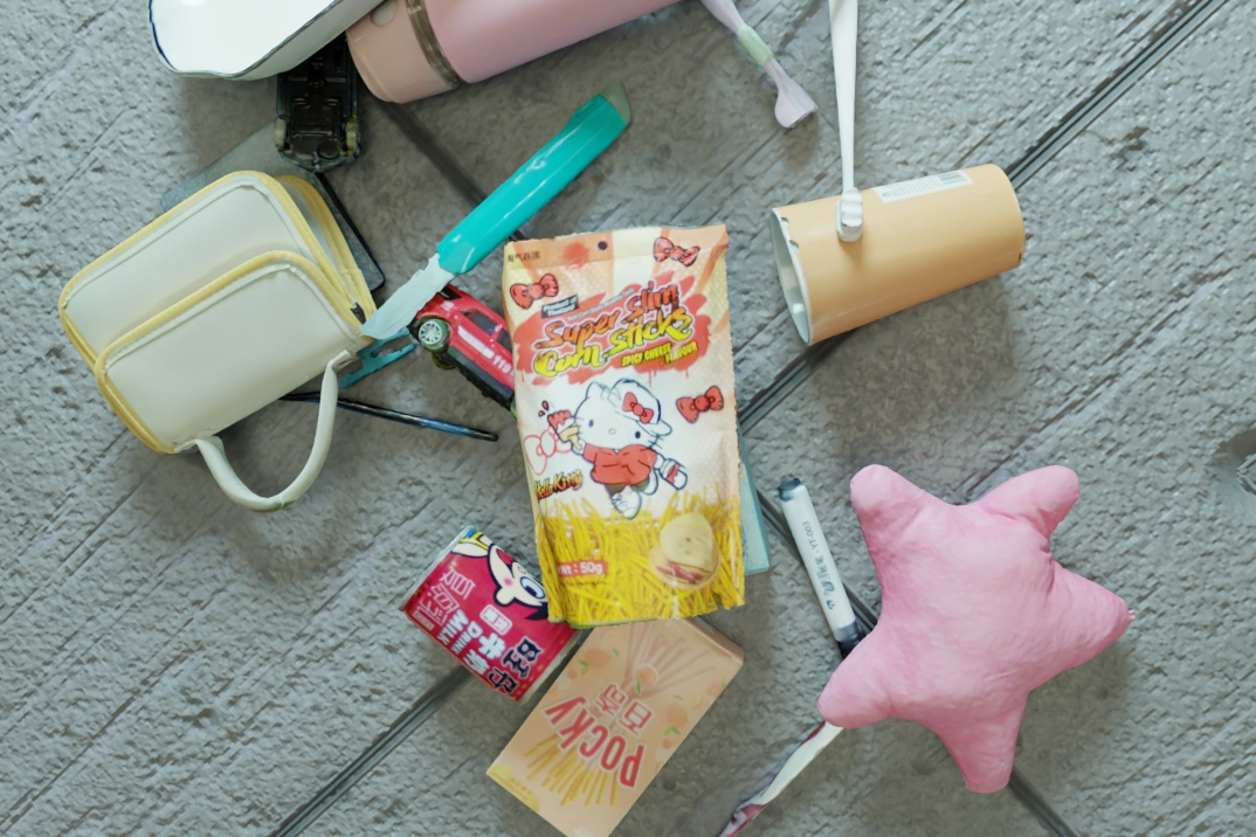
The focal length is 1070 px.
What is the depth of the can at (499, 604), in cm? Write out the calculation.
Opposite edges: (432, 565), (551, 668)
Real size ≈ 9.4 cm
Apparent size = √((551 - 432)² + (668 - 565)²) = 157 px
Distance from the camera = focal length × real size / apparent size = 1070 × 9.4 / 157 = 64.1 cm
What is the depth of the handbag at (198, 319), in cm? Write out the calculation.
Opposite edges: (137, 231), (310, 487)
Real size ≈ 18.1 cm
Apparent size = √((310 - 137)² + (487 - 231)²) = 309 px
Distance from the camera = focal length × real size / apparent size = 1070 × 18.1 / 309 = 62.7 cm
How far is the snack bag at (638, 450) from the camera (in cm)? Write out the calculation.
Opposite edges: (612, 232), (653, 620)
Real size ≈ 20.9 cm
Apparent size = √((653 - 612)² + (620 - 232)²) = 390 px
Distance from the camera = focal length × real size / apparent size = 1070 × 20.9 / 390 = 57.3 cm
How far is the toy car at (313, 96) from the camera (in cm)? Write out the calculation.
Opposite edges: (319, 50), (326, 171)
Real size ≈ 7.1 cm
Apparent size = √((326 - 319)² + (171 - 50)²) = 121 px
Distance from the camera = focal length × real size / apparent size = 1070 × 7.1 / 121 = 62.8 cm
